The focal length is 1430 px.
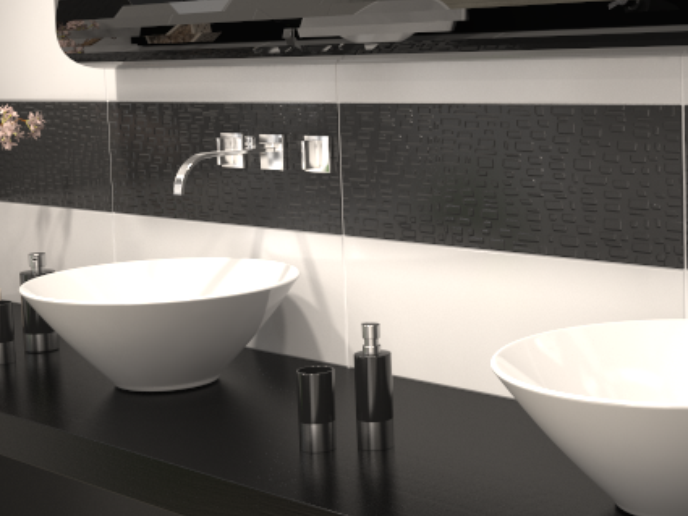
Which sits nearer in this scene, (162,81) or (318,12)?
(318,12)

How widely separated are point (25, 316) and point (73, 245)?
48cm

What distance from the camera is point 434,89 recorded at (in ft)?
9.06

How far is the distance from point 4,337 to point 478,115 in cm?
122

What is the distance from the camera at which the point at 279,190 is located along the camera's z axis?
10.3 ft

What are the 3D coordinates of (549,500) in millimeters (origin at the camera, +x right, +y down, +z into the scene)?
(301, 355, 2099)

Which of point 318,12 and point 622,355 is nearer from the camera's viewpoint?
point 622,355

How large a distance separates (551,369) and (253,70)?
4.11ft

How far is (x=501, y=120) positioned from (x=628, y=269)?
1.26 ft

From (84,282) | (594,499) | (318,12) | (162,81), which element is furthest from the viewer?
(162,81)

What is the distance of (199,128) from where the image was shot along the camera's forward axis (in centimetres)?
334

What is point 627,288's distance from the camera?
247cm

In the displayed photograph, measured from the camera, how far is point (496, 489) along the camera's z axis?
217 cm

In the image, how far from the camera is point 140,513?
337 centimetres

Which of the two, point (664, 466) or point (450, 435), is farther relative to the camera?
point (450, 435)

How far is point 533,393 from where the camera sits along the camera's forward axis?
6.19 feet

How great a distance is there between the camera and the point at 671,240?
2392 mm

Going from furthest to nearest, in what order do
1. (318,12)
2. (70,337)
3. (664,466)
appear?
1. (70,337)
2. (318,12)
3. (664,466)

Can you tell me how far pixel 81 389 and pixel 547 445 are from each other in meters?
1.04

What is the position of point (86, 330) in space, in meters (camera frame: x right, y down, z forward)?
(-0.49, 0.14, 2.78)

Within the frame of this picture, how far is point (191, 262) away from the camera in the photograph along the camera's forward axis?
127 inches

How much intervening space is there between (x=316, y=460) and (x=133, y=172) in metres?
1.38

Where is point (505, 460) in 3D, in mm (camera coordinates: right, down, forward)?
(261, 325, 2315)
